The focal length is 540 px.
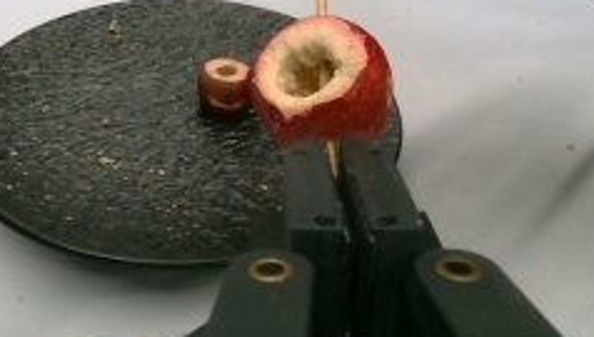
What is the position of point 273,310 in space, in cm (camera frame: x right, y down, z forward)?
(-0.3, 1.7, 6.4)

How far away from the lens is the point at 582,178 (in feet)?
0.947

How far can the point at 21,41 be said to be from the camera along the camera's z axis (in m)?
0.280

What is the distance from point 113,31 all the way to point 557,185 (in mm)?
257

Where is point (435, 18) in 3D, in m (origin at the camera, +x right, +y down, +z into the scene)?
(0.105, -0.114, 0.414)

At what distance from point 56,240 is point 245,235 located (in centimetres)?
6.8

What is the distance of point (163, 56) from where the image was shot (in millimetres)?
304

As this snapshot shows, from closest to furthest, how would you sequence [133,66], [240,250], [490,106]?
[240,250]
[133,66]
[490,106]

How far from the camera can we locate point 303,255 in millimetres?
80

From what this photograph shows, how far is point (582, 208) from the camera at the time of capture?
27.1 cm

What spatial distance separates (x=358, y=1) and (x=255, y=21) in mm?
122

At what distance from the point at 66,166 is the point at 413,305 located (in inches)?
7.68

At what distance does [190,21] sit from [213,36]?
0.060ft

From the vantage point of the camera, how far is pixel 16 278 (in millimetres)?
202

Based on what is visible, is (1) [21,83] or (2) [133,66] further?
(2) [133,66]

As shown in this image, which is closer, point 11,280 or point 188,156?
point 11,280

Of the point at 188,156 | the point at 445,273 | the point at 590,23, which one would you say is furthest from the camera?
the point at 590,23

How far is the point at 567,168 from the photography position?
293mm

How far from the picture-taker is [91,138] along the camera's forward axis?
9.72 inches

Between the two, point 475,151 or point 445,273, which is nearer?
point 445,273

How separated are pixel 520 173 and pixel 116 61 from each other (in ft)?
0.738

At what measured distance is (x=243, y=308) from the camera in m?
0.065

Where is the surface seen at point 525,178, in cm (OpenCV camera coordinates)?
(11.7, 0.5, 28.4)
